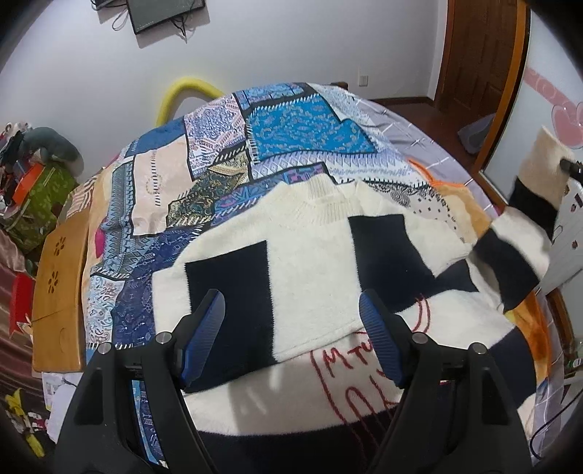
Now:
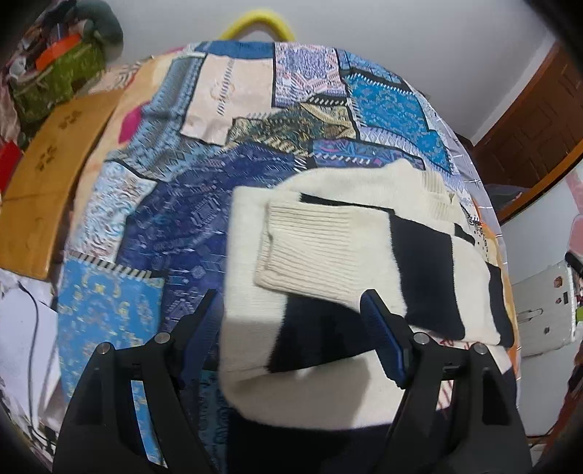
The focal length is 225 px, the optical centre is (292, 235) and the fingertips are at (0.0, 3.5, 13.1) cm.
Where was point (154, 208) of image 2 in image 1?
[124, 301]
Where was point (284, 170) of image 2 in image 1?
[183, 245]
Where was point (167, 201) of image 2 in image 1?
[130, 294]
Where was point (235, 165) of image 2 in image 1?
[160, 252]
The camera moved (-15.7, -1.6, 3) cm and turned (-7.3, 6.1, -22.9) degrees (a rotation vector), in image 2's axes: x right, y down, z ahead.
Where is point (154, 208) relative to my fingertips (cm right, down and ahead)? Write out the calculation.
Same point in image 1: (124, 301)
Lens distortion: too large to triangulate
Estimated depth ≈ 22.6 cm
Right of the camera ≈ -16.1 cm
Down from the camera ≈ -3.1 cm
Offset = (right, down, depth) − fingertips = (-16.1, -3.1, 22.6) − (0.0, 3.5, 13.1) = (-16.1, -6.6, 9.5) cm
If I closed now, would that point be between the fingertips? no
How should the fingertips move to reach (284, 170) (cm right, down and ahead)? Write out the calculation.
Same point in image 1: (183, 245)
Lens distortion: too large to triangulate
Estimated depth ≈ 23.2 cm
Right of the camera ≈ -0.8 cm
Down from the camera ≈ -6.9 cm
Offset = (right, down, depth) − fingertips = (-0.8, -6.9, 23.2) − (0.0, 3.5, 13.1) = (-0.8, -10.4, 10.1) cm
If I closed now, would that point be between the fingertips? no
